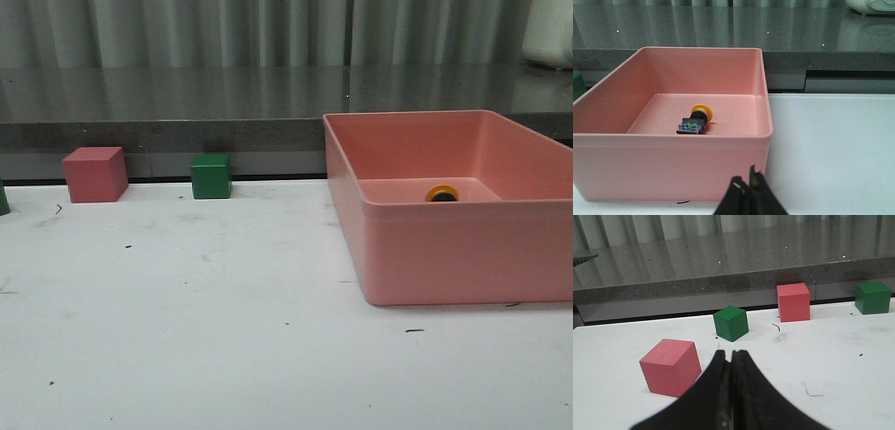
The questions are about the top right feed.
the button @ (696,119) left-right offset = left: 8.1 centimeters
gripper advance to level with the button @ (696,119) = 30.2 centimeters
